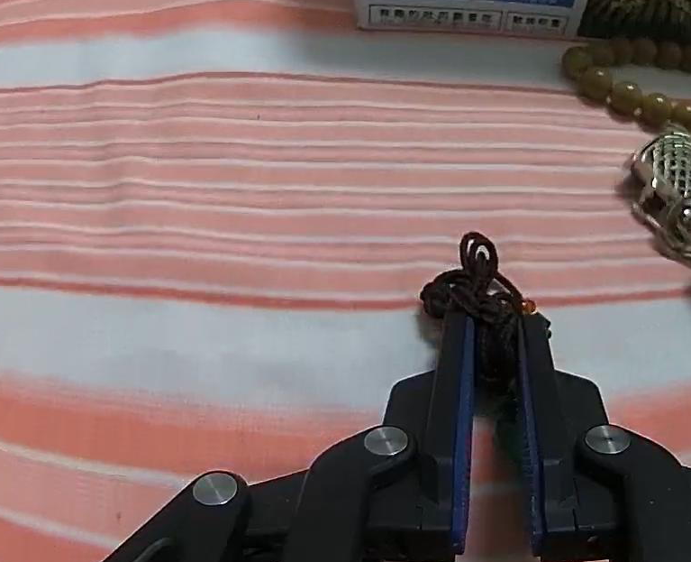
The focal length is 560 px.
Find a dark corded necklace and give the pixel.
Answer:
(481, 280)

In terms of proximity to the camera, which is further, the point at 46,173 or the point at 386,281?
the point at 46,173

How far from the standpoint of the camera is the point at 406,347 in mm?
132

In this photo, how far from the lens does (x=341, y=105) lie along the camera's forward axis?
0.172 metres

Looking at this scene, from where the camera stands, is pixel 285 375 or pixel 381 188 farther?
pixel 381 188

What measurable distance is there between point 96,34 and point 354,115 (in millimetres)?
122

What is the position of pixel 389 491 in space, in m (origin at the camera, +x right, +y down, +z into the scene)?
(0.005, 0.031, 0.079)

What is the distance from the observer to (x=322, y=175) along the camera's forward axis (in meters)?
0.159

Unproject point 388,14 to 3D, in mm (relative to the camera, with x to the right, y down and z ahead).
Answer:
(13, -96, 187)

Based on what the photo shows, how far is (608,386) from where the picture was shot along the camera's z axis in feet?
0.403

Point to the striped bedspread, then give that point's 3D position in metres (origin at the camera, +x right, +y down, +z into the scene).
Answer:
(134,153), at (-0.069, -0.037, 0.166)

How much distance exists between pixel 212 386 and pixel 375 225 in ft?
0.199

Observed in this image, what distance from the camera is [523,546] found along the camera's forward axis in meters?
0.106

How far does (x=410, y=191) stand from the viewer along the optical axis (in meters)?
0.155

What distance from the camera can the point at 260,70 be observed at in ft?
0.598

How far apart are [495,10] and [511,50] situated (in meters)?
0.016

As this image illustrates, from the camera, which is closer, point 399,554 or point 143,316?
point 399,554

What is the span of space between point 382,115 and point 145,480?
0.126m

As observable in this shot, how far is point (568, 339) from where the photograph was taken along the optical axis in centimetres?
13.0
